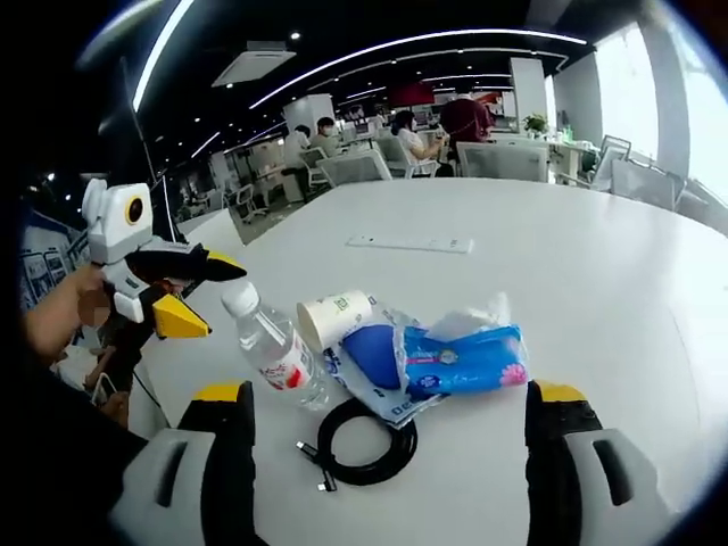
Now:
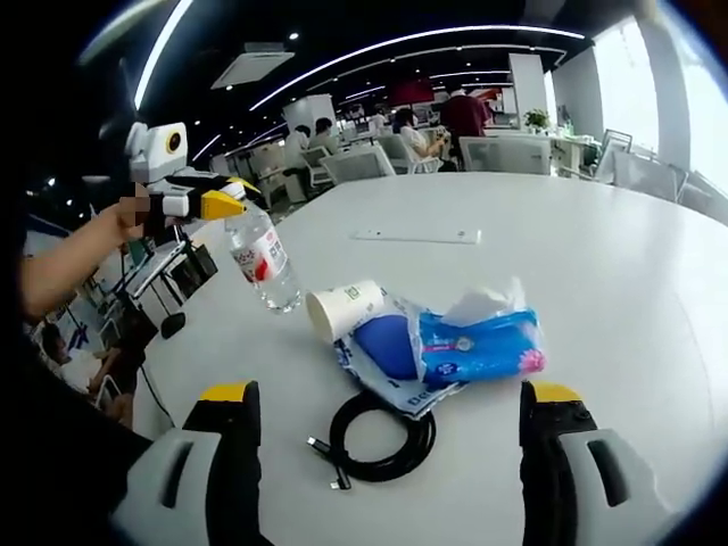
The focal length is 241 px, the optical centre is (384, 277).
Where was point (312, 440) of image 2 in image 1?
[300, 444]
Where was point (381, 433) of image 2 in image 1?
[366, 440]
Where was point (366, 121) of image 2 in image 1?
[366, 122]
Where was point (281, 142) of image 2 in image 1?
[280, 141]
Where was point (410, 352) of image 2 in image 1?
[394, 364]
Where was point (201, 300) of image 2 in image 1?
[197, 302]
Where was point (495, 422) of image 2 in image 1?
[476, 433]
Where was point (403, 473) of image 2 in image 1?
[385, 478]
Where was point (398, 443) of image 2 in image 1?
[382, 449]
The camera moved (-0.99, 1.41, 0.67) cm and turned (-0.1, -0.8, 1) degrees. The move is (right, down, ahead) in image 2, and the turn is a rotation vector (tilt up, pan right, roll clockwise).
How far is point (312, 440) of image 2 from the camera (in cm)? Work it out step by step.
Match in image 1: (300, 444)
Lens distortion: too large to triangulate
Estimated depth ≈ 19.8 cm
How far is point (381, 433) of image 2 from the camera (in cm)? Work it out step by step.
Match in image 1: (366, 440)
Lens distortion: too large to triangulate
Estimated depth ≈ 21.1 cm
